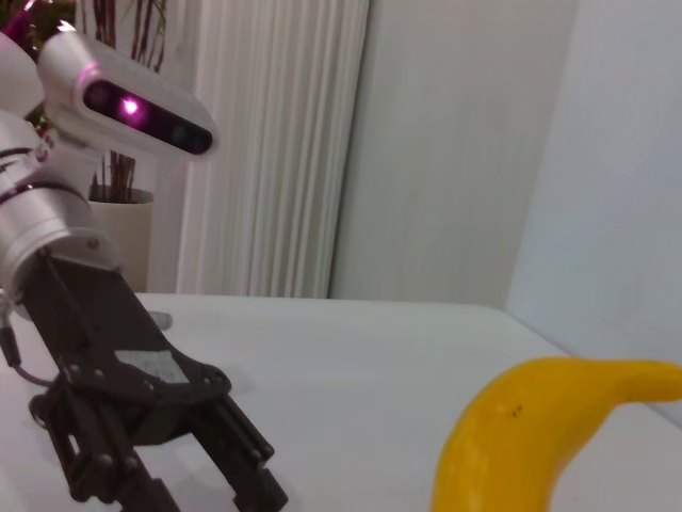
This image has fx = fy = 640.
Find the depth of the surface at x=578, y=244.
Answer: 634 mm
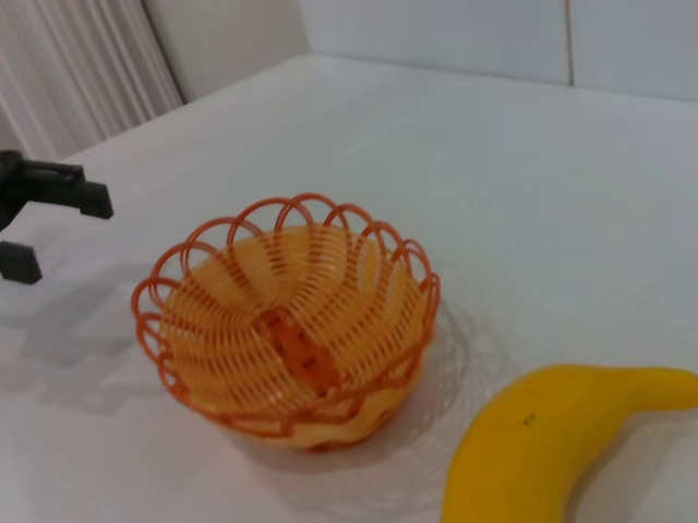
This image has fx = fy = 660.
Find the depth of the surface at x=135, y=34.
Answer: 1845 mm
